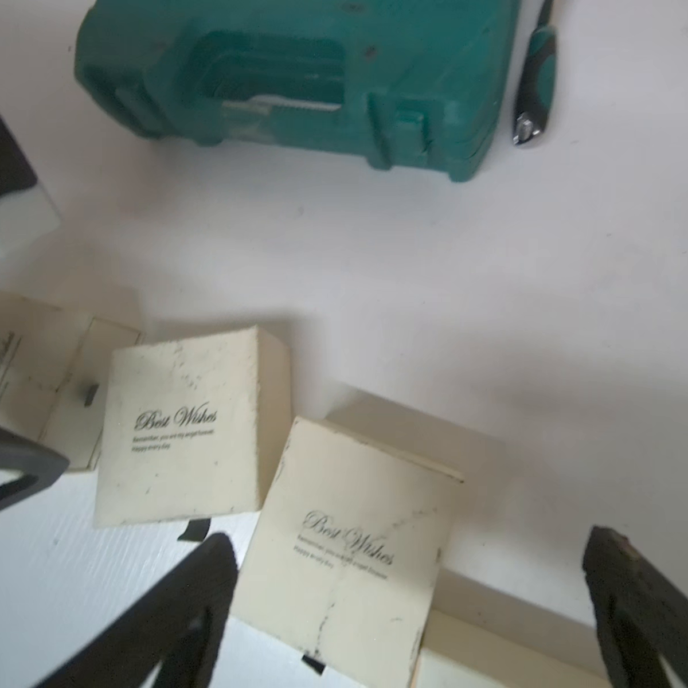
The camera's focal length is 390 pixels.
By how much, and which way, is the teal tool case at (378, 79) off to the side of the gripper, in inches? About 0.4 inches to the left.
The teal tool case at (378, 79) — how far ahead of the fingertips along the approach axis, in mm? About 154 millimeters along the axis.
